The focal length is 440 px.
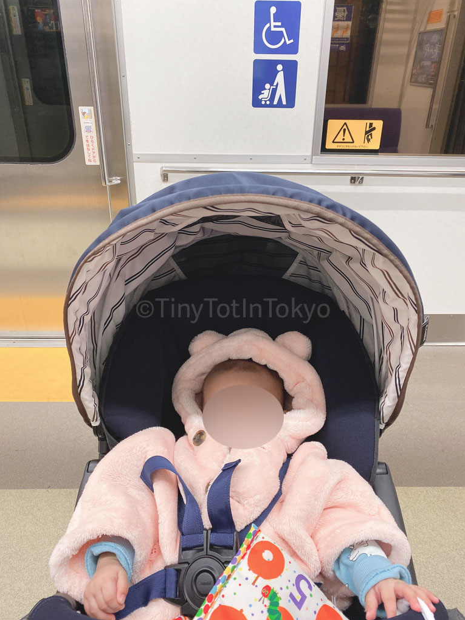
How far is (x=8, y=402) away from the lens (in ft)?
6.35

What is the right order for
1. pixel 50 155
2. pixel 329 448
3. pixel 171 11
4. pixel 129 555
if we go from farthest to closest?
1. pixel 50 155
2. pixel 171 11
3. pixel 329 448
4. pixel 129 555

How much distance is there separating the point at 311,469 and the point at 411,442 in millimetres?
1047

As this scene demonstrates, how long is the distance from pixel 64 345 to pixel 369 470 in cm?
195

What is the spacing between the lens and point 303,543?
77 centimetres

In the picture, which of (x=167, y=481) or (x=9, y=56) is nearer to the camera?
(x=167, y=481)

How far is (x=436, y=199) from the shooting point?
2027mm

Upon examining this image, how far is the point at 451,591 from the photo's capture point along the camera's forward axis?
1200 millimetres

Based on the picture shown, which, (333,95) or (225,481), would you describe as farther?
(333,95)

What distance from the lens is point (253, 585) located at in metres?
0.66

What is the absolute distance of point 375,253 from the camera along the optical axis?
0.73m

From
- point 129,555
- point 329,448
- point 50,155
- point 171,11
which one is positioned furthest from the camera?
point 50,155

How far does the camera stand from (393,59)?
1773mm

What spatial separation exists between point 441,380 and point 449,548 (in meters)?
0.94

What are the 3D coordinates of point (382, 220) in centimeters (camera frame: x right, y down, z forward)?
(71, -42, 206)

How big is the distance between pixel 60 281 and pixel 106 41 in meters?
1.14

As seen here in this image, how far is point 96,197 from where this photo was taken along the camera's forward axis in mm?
2092

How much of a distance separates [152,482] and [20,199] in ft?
5.71

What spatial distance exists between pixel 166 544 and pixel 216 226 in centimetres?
67

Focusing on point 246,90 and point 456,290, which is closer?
point 246,90

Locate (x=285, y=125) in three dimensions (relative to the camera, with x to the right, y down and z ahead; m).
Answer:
(0.23, -0.79, 1.87)

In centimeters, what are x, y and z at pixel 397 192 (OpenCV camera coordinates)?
(76, -54, 201)

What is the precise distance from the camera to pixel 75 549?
72cm
